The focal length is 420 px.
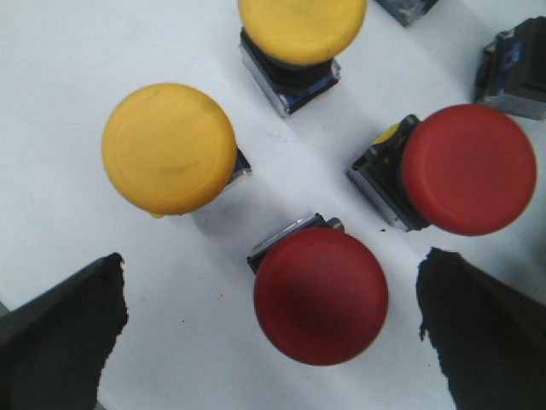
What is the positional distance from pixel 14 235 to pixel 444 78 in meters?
0.209

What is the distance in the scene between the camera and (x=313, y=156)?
19.4cm

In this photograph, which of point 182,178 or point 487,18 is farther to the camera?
point 487,18

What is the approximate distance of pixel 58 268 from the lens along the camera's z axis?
18.7cm

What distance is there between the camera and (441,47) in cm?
19.8

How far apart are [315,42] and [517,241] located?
0.469 ft

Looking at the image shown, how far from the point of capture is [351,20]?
121 millimetres

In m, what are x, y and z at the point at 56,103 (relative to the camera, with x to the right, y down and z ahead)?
(-0.098, -0.037, 0.191)

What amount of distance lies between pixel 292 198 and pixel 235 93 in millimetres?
55

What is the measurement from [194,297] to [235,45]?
117 mm

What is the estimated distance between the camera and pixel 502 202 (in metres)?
0.119

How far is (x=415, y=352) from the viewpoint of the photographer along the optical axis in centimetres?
19.2

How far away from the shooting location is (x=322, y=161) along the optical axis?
0.636ft

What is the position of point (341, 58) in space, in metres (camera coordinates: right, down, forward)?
(0.032, -0.060, 0.197)

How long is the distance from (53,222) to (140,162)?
0.316 feet

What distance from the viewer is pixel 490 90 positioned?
18.2 centimetres

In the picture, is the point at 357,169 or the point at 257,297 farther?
the point at 357,169

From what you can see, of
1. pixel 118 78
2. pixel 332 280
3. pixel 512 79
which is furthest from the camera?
pixel 118 78

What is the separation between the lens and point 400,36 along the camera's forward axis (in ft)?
0.649

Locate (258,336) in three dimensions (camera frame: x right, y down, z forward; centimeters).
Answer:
(-0.7, 6.7, 18.9)

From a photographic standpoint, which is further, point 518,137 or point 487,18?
point 487,18

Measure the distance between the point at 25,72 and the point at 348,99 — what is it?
148mm

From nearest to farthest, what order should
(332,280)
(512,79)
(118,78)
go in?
1. (332,280)
2. (512,79)
3. (118,78)
